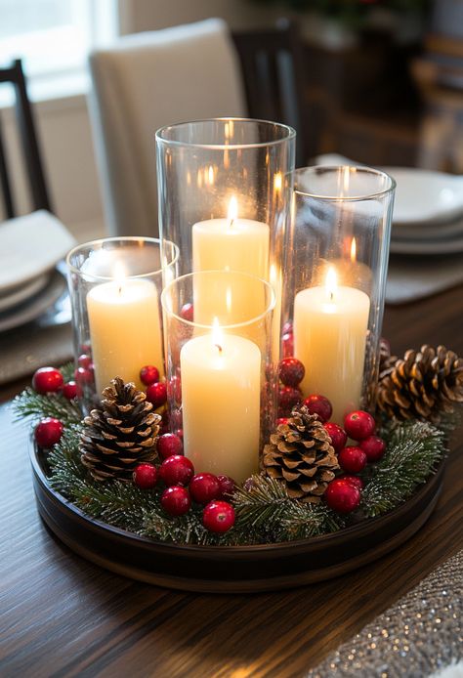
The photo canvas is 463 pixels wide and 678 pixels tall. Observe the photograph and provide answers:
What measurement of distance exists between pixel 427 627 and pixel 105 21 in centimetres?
273

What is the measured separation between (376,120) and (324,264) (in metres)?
2.36

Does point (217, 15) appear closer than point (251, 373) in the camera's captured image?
No

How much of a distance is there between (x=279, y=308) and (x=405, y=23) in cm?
257

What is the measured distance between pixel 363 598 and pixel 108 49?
4.09ft

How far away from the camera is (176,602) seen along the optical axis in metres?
0.61

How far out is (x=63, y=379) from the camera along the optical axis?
0.83 m

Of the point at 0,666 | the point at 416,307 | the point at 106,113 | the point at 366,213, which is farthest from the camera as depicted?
the point at 106,113

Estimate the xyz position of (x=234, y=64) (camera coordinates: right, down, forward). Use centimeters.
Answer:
(1, -60, 171)

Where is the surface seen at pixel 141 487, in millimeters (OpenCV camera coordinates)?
(-75, 123, 645)

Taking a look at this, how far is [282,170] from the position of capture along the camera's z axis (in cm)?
69

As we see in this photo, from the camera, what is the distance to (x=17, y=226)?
1163 millimetres

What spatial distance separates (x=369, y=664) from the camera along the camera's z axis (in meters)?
0.54

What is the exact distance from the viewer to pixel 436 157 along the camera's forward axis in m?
2.66

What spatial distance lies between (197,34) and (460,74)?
1.31 m

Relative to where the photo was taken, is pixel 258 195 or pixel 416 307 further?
pixel 416 307

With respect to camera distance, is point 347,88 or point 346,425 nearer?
point 346,425

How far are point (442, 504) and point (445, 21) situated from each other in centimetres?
230

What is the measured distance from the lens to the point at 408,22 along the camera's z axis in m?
2.92

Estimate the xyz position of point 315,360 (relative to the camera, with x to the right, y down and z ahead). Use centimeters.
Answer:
(8, 2, 71)

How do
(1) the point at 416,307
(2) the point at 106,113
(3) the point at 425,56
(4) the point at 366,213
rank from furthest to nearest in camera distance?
(3) the point at 425,56, (2) the point at 106,113, (1) the point at 416,307, (4) the point at 366,213

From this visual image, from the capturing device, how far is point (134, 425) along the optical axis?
0.66 m

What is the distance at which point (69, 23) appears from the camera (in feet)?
9.32
